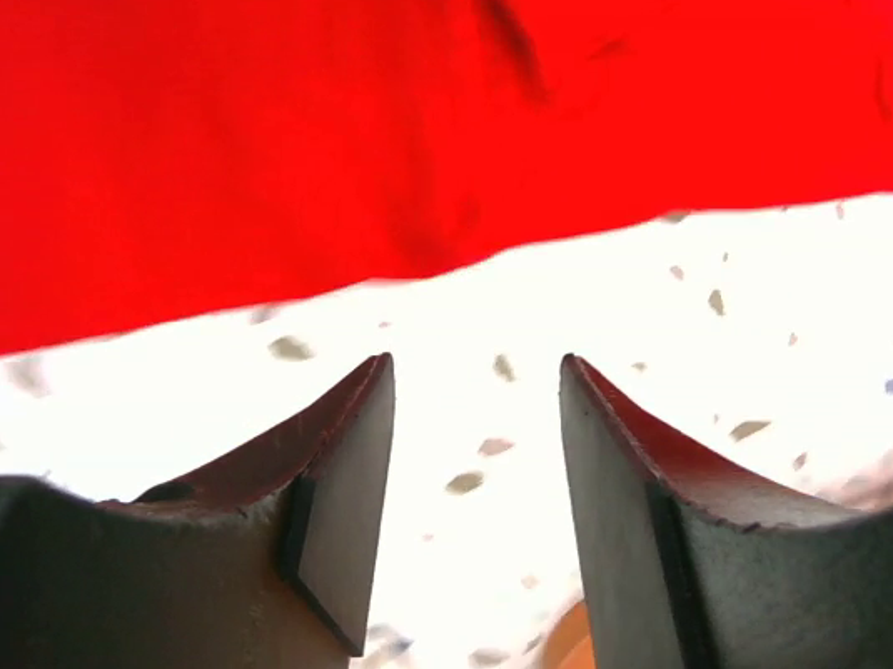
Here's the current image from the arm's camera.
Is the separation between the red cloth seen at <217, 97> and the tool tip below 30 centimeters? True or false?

True.

